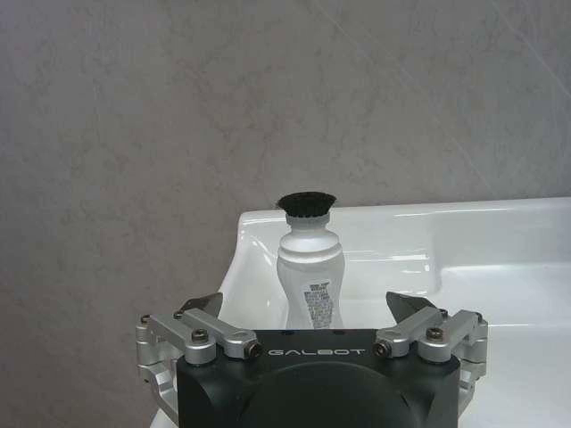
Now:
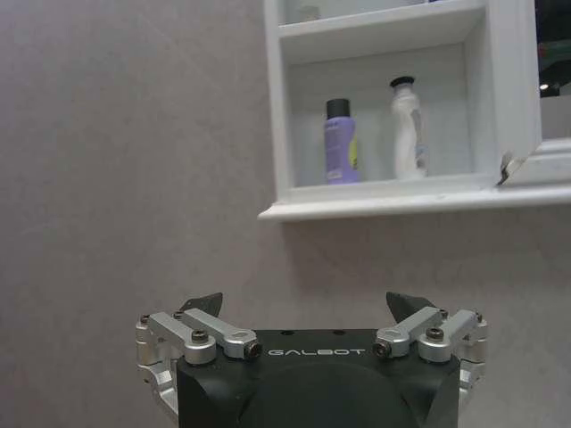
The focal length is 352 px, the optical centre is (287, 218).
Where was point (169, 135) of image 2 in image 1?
out of view
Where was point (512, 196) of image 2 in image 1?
out of view
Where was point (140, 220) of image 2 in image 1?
out of view
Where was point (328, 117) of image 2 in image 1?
out of view
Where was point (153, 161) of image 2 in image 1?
out of view
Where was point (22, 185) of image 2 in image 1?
out of view
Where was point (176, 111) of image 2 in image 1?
out of view
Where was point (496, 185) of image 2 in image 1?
out of view
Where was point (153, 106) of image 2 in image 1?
out of view
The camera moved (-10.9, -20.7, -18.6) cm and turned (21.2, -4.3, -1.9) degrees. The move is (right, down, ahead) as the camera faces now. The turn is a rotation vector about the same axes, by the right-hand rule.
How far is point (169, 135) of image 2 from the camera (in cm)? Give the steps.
Match in image 1: out of view, so can't triangulate
Depth ≈ 52.8 cm
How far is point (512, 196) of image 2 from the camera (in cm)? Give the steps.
Match in image 1: out of view, so can't triangulate
Depth ≈ 35.6 cm
